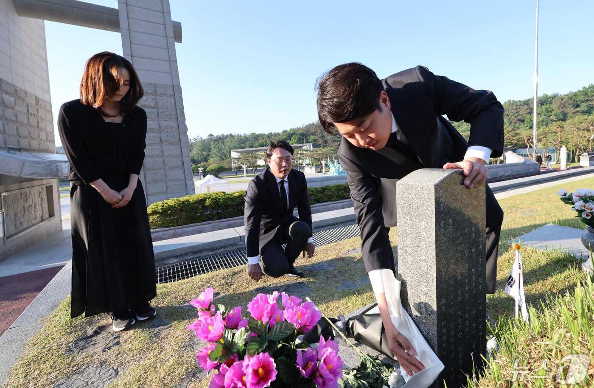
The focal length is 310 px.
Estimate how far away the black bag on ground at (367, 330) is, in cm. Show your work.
Edge pixels: (374, 303), (393, 358)
Physical size ~ 34.3 cm
Size in pixels = sqrt((393 - 374)**2 + (358 - 303)**2) = 58 px
Depth = focal length * physical size / size in pixels = 310 * 34.3 / 58 = 183.3 cm
